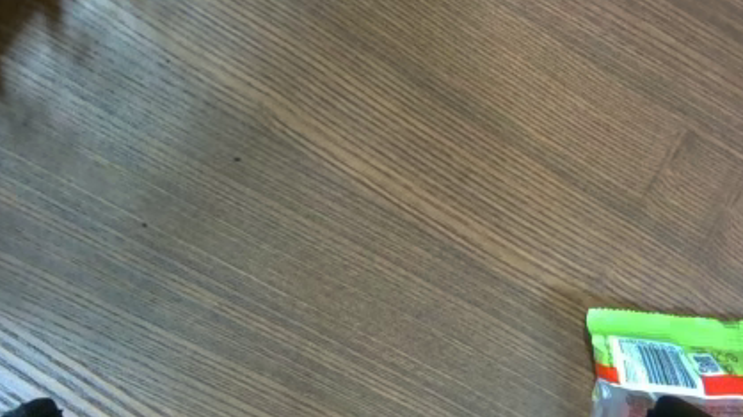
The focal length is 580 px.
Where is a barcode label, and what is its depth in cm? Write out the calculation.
Pixel: (655, 368)
Edges: (615, 362), (695, 370)
Size in pixels = sqrt((695 - 615)^2 + (370 - 362)^2) = 80 px
Real size: about 3.6 cm
Depth = focal length * real size / size in pixels = 580 * 3.6 / 80 = 26.1 cm
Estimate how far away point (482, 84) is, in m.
0.25
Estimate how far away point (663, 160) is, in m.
0.26
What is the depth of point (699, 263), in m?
0.26
